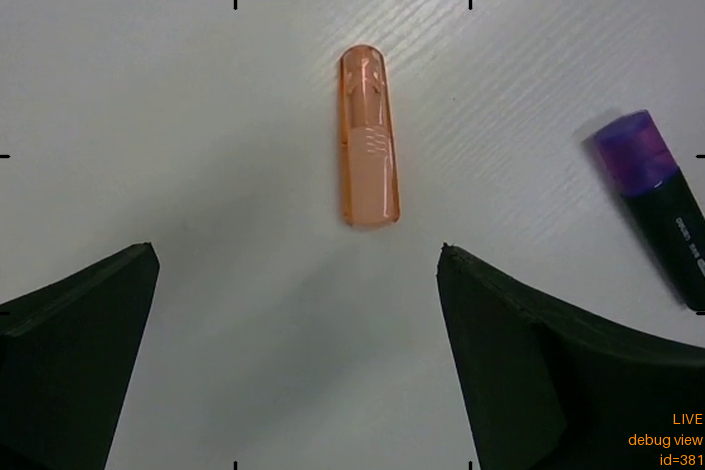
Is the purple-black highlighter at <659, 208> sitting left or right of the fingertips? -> Right.
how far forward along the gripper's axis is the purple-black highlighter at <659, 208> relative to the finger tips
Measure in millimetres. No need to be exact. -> 59mm.
